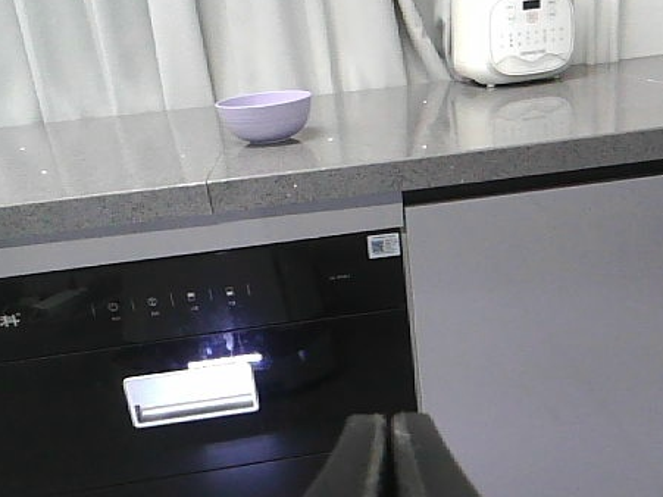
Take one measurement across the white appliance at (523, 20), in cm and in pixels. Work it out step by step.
True span ≈ 21.2 cm
Opposite edges: (450, 20), (574, 20)
Span in pixels = 574 - 450 = 124 px
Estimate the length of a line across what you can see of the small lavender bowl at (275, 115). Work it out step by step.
True span ≈ 11.9 cm
Opposite edges: (225, 123), (309, 111)
Span in pixels = sqrt((309 - 225)^2 + (123 - 111)^2) = 85 px
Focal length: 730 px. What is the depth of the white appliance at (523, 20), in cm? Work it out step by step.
Distance from the camera = focal length * true span / span in pixels = 730 * 21.2 / 124 = 124.8 cm
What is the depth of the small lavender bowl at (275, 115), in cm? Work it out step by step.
Distance from the camera = focal length * true span / span in pixels = 730 * 11.9 / 85 = 102.2 cm
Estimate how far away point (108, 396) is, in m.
0.972
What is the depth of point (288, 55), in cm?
138.4
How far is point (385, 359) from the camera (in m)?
1.009
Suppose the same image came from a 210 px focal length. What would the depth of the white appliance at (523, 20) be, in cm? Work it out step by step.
Distance from the camera = focal length * true span / span in pixels = 210 * 21.2 / 124 = 35.9 cm
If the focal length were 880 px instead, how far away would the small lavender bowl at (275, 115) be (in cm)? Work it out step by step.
Distance from the camera = focal length * true span / span in pixels = 880 * 11.9 / 85 = 123.2 cm
